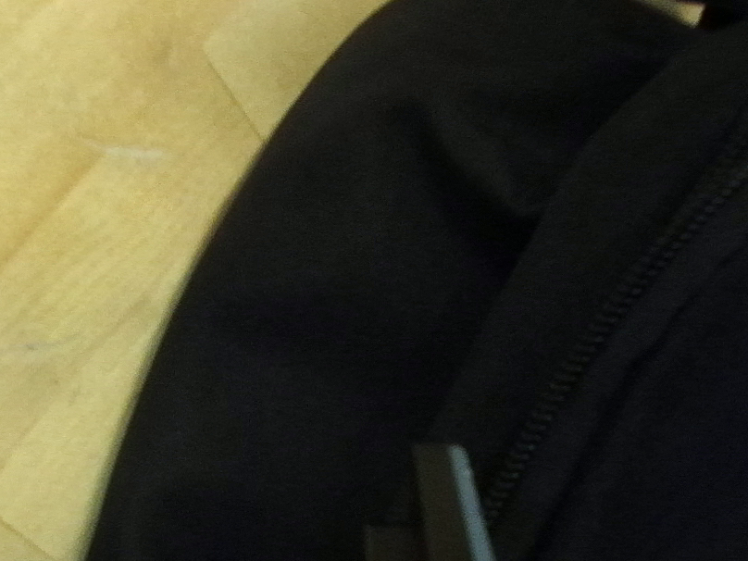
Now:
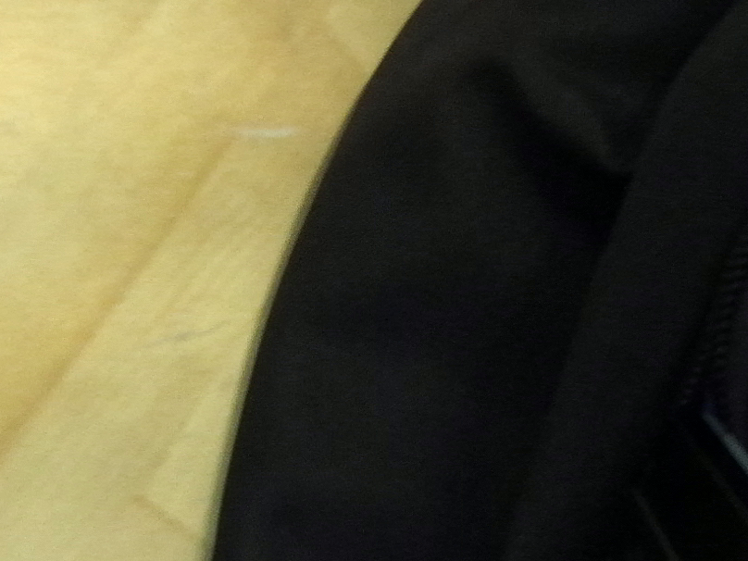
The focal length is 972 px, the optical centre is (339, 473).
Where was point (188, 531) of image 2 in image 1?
[24, 537]
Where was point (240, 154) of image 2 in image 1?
[104, 174]
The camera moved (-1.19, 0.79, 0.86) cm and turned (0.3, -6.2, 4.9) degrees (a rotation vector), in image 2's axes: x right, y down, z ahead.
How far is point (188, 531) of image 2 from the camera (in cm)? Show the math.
Match in image 1: (24, 537)
Lens distortion: small
Corrected for the turn = (24, 537) rotated by (-0.3, 6.2, -4.9) degrees = (143, 562)
Disparity in x = 143 − 188 = -45 px
Pixels from centre = 143 − 339 = -196 px
Depth = (focal length × move right − pixels from centre × move ahead) ÷ disparity = (972 × (-1.19) − (-196) × 0.86) ÷ (-45) = (-1156.68 − (-168.56)) ÷ (-45) = -988.12 ÷ (-45) = 22.0 cm
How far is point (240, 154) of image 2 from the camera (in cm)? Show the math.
Match in image 1: (104, 174)
Lens distortion: small
Corrected for the turn = (104, 174) rotated by (-0.3, 6.2, -4.9) degrees = (189, 202)
Disparity in x = 189 − 240 = -51 px
Pixels from centre = 189 − 339 = -150 px
Depth = (focal length × move right − pixels from centre × move ahead) ÷ disparity = (972 × (-1.19) − (-150) × 0.86) ÷ (-51) = (-1156.68 − (-129)) ÷ (-51) = -1027.68 ÷ (-51) = 20.2 cm
